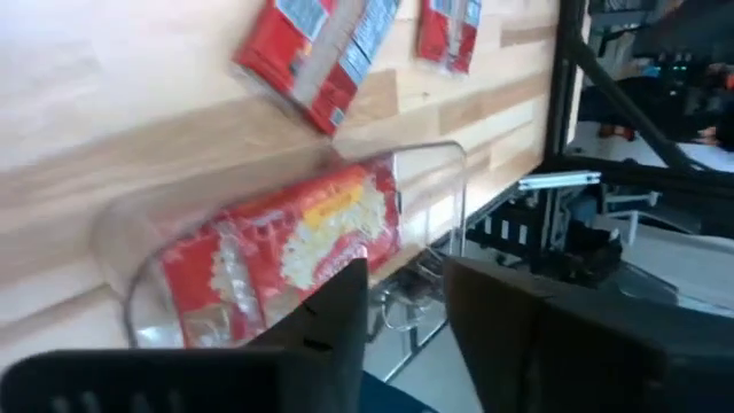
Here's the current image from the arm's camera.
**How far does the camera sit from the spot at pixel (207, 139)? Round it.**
about 26 cm

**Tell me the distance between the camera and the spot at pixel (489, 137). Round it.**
about 59 cm

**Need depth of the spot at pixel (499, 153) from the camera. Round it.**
about 63 cm

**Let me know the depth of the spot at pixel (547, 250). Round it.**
about 88 cm

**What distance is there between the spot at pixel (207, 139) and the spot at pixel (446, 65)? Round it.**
about 31 cm

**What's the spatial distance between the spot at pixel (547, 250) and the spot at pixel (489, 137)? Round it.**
about 44 cm

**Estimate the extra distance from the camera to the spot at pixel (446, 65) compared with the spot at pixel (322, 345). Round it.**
about 39 cm

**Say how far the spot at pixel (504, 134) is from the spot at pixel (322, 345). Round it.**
about 62 cm

